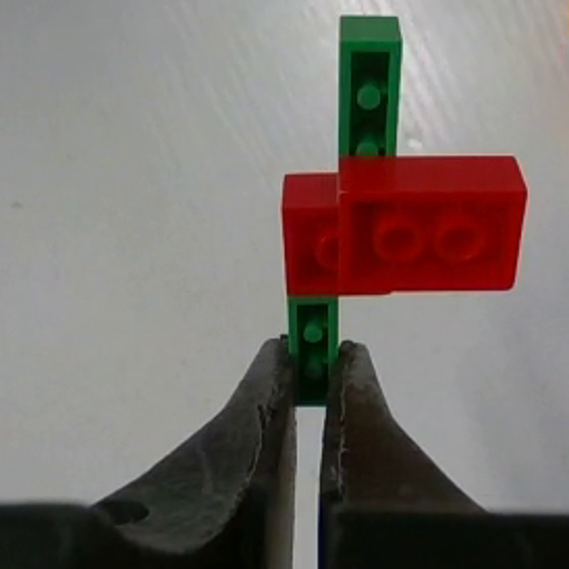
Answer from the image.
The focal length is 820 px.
Printed on a clear overhead transparency and flipped over, which side of the red lego located at 428,223 would the thin green lego located at 314,316 show up on, right or left? -> Right
With pixel x growing to the right, is the x of the red lego located at 428,223 minus the x of the thin green lego located at 314,316 negative or positive? -> Positive
